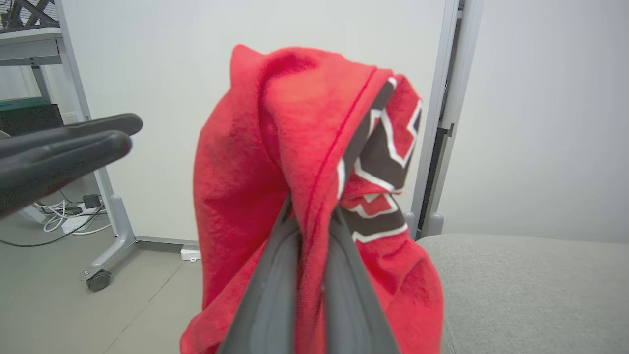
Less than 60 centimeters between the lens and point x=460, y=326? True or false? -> True.
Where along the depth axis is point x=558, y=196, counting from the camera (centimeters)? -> 63.2 centimeters.
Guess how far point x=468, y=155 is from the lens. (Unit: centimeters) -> 62.3 centimeters.
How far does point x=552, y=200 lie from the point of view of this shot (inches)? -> 25.2 inches.
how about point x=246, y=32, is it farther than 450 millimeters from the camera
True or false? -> True.
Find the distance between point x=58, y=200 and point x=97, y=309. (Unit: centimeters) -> 102.0 centimeters.
